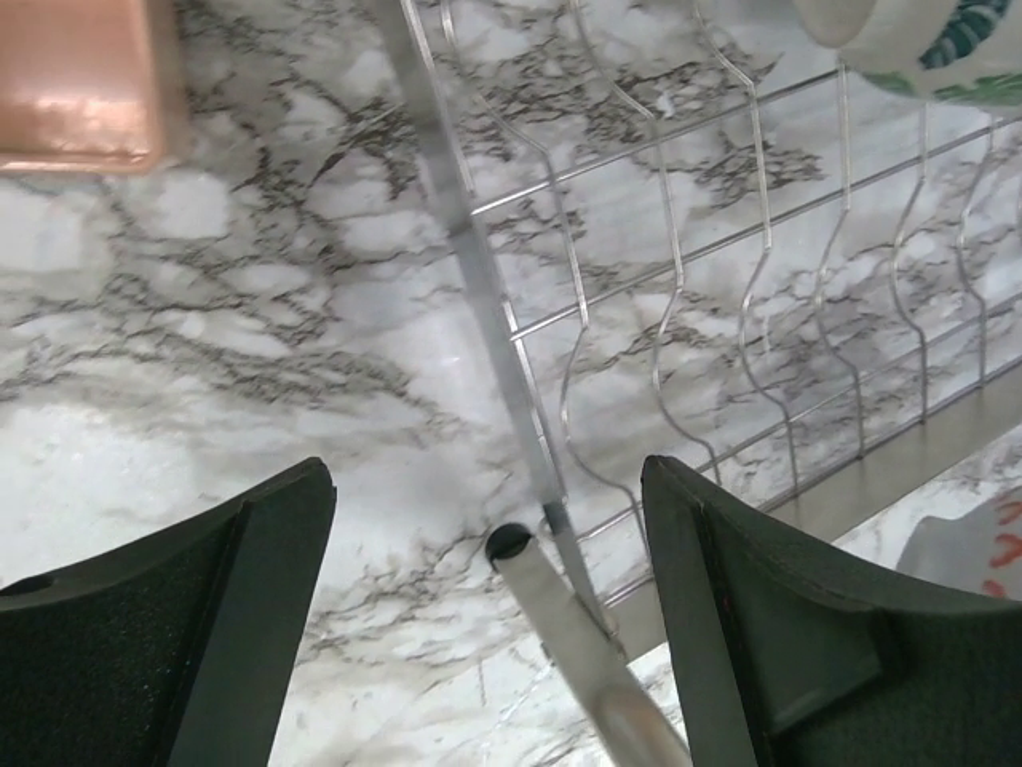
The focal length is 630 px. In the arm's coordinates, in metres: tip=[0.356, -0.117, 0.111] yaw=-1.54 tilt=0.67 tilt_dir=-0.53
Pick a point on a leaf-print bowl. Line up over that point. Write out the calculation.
Leaf-print bowl: at (952, 51)
Spot straight below the gripper: (395, 367)
Error right in the image ≈ 0.119 m
Error up in the image ≈ 0.095 m
Image right, in the arm's axes = (cos(yaw), sin(yaw)) = (cos(-1.54), sin(-1.54)) = (0.031, -1.000)
Image up, in the arm's axes = (-sin(yaw), cos(yaw)) = (1.000, 0.031)
Move = error right · image right + error up · image up = 0.119 · (0.031, -1.000) + 0.095 · (1.000, 0.031) = (0.099, -0.116) m
Goal = tip + move = (0.356, -0.117) + (0.099, -0.116) = (0.455, -0.233) m
Distance to move = √(0.099² + (-0.116)²) = 0.153 m
Already lined up (within 0.02 m)? 0.153 ≥ 0.02, so no
